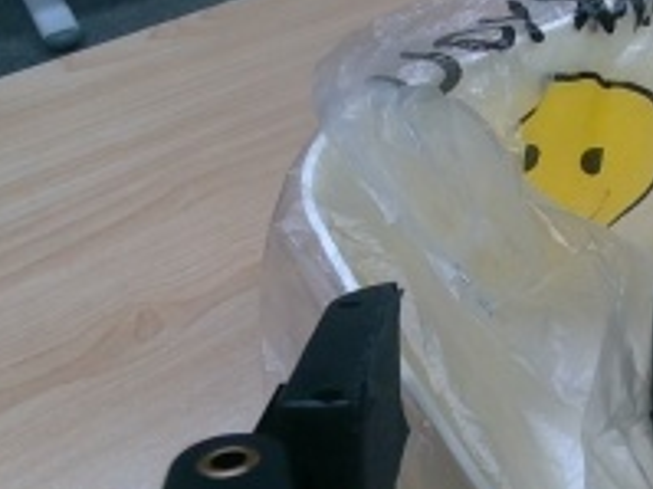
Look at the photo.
Q: What's the camera's distance to the point at x=336, y=434, in m? Reply in plain English.
A: That's 0.072 m.
Q: What's the camera's distance to the point at x=608, y=4, in m? Reply in plain English.
A: That's 0.162 m.
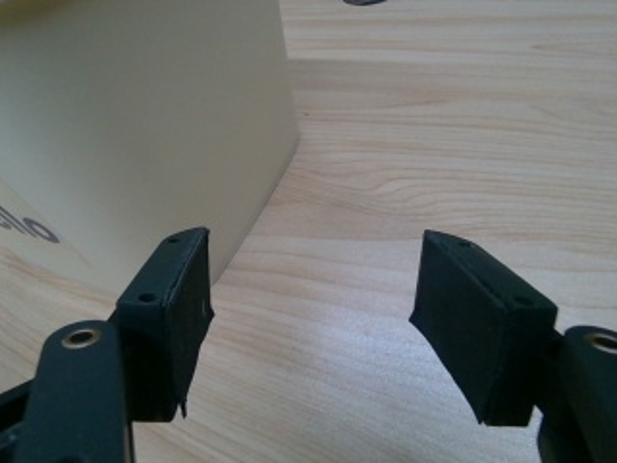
Q: What's the camera's distance to the point at x=519, y=118, in m? Reply in plain English.
A: That's 0.230 m.
Q: What's the camera's distance to the point at x=562, y=321, in m? Reply in plain English.
A: That's 0.157 m.
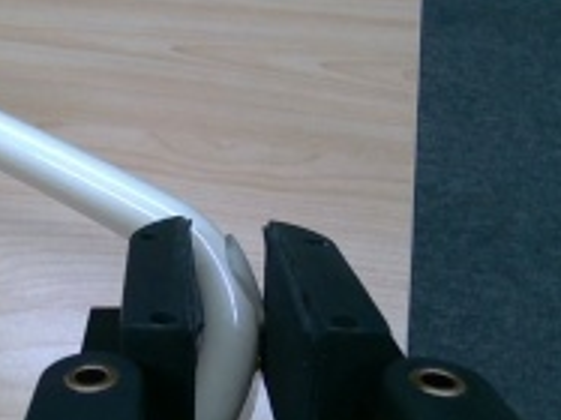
Q: What's the camera's distance to the point at x=175, y=34, in m? Reply in plain English.
A: That's 0.344 m.
Q: What's the camera's distance to the point at x=517, y=169, in m? Reply in plain English.
A: That's 1.173 m.
